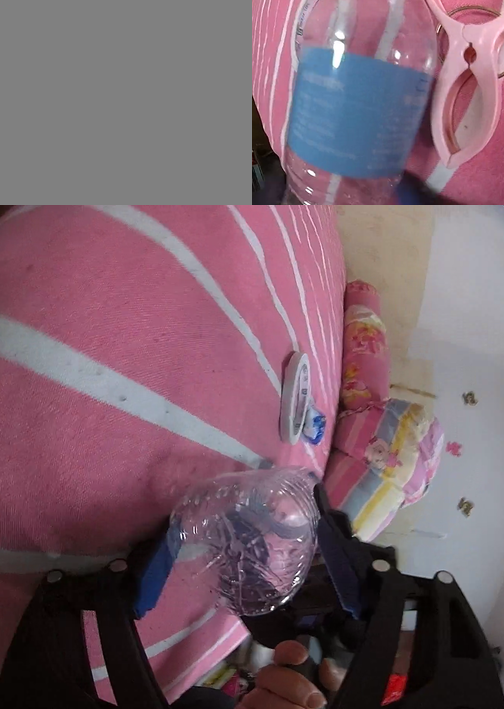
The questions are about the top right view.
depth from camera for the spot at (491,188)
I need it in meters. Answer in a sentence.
The camera is separated from the spot at (491,188) by 0.099 meters.

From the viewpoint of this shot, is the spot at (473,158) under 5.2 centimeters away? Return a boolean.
false

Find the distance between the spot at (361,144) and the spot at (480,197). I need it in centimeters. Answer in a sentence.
The Euclidean distance from the spot at (361,144) to the spot at (480,197) measures 8.1 centimeters.

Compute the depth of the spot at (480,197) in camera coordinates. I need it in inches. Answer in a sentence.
In this image, the depth of the spot at (480,197) is roughly 4.0 inches.

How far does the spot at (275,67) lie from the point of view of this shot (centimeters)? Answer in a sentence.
The spot at (275,67) has a depth from the camera of 35.6 centimeters.

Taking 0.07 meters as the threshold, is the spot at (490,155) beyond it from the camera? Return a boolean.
true

